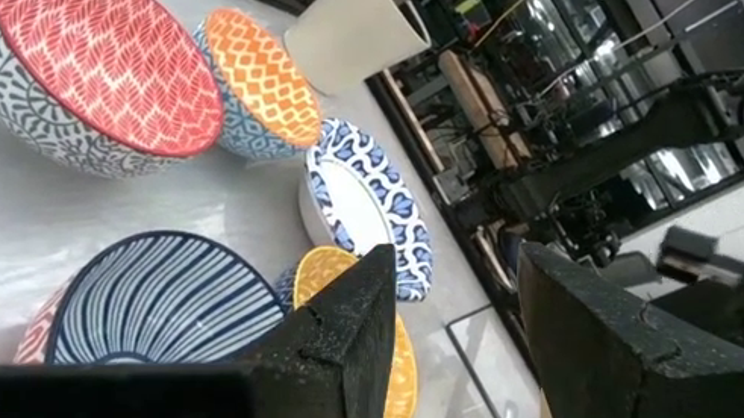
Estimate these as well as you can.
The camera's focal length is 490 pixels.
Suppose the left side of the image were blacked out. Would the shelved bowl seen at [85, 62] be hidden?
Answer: yes
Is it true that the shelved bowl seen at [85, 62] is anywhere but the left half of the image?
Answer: no
